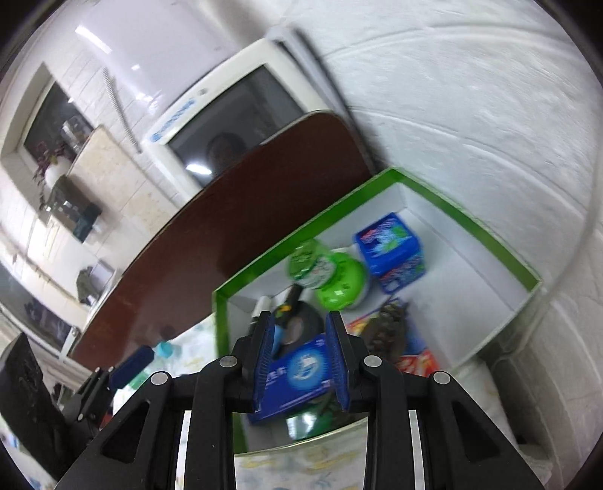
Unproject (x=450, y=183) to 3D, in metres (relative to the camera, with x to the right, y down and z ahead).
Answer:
(0.130, -0.064, 0.162)

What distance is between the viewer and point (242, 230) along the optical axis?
0.289 metres

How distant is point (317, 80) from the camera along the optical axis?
223 millimetres

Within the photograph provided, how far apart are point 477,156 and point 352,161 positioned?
170 mm

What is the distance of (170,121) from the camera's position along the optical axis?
231 millimetres

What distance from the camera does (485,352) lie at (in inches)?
5.94

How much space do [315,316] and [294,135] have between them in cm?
20.4

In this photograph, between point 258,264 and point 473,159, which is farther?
point 258,264

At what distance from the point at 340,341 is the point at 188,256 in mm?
265

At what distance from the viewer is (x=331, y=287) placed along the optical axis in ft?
0.792

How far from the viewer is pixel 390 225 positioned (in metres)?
0.225

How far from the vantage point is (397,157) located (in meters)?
0.227

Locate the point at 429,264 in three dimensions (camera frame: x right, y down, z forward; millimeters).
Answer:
(147, 8, 234)

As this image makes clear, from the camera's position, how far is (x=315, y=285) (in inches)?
9.31

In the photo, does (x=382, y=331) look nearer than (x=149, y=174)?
Yes

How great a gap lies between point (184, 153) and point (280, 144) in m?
0.134

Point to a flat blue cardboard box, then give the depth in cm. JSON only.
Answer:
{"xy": [298, 377], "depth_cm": 20.1}

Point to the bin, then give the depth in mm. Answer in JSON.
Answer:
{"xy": [464, 222], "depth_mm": 171}

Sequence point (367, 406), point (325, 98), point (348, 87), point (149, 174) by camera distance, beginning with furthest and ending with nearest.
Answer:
1. point (149, 174)
2. point (325, 98)
3. point (348, 87)
4. point (367, 406)
